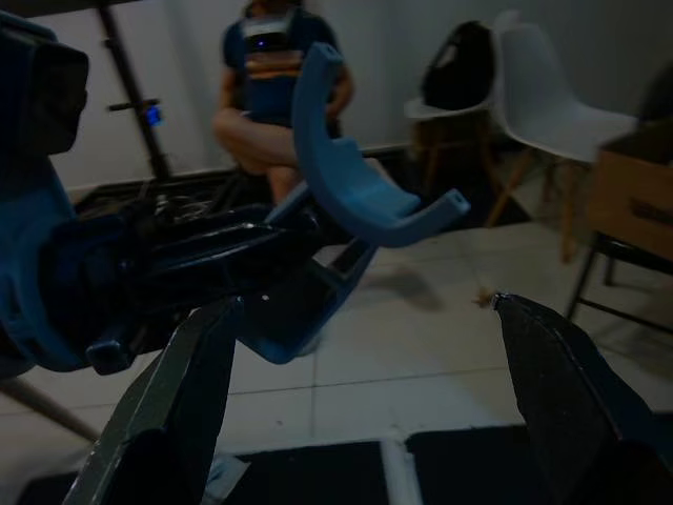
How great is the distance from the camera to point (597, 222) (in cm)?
91.7

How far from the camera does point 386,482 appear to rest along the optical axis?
0.869m

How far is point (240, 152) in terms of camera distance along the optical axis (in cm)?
112.6

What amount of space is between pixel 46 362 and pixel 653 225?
3.382ft

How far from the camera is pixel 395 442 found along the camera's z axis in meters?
0.919

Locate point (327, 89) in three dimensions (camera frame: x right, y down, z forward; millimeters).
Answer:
(-3, -48, 135)

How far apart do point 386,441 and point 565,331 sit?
36.98 inches

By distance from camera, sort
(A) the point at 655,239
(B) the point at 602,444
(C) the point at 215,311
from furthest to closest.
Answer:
1. (A) the point at 655,239
2. (C) the point at 215,311
3. (B) the point at 602,444

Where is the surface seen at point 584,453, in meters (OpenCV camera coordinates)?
(0.041, 0.035, 0.070)

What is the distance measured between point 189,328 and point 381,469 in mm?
930

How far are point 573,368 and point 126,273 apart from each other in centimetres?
13.2

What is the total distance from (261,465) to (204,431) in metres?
0.969

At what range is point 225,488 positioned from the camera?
0.900 metres

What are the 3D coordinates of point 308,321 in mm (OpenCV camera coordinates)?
(-11, 31, 173)

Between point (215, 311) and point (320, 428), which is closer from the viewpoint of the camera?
point (215, 311)

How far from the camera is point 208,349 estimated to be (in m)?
0.083

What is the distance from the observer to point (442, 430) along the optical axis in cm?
91.9

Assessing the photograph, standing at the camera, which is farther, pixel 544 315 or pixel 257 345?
pixel 257 345

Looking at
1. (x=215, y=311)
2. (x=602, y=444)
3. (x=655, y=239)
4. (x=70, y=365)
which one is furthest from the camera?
(x=655, y=239)

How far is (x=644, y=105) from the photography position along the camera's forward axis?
0.965 metres

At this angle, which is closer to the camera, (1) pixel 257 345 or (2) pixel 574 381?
(2) pixel 574 381

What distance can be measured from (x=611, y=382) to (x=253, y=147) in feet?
3.573

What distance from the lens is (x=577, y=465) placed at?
71 mm
